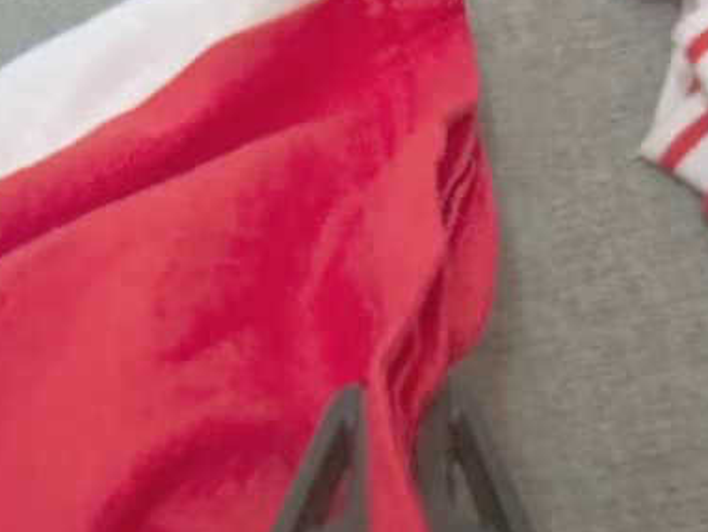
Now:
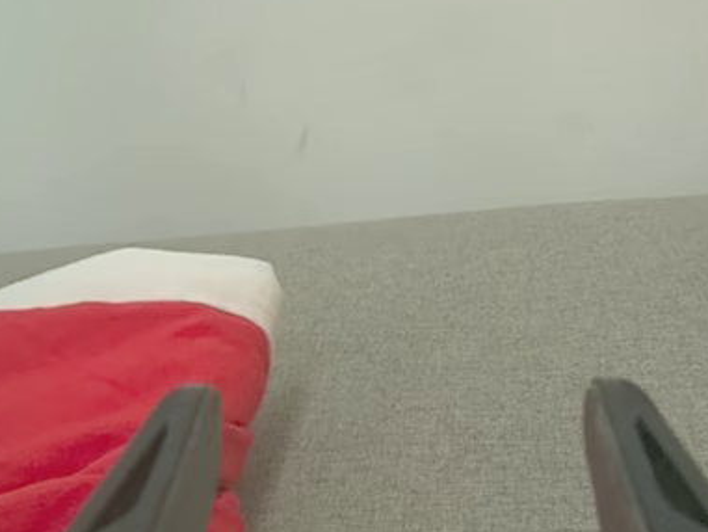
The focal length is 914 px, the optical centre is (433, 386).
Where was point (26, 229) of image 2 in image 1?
out of view
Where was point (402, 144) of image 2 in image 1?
out of view
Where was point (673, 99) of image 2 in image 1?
out of view
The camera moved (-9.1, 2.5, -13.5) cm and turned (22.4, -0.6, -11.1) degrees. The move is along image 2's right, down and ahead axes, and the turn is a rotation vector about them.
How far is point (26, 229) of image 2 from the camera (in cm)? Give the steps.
In image 1: out of view, so can't triangulate
Estimated depth ≈ 65.7 cm
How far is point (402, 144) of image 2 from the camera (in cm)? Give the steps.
In image 1: out of view, so can't triangulate
Estimated depth ≈ 60.8 cm
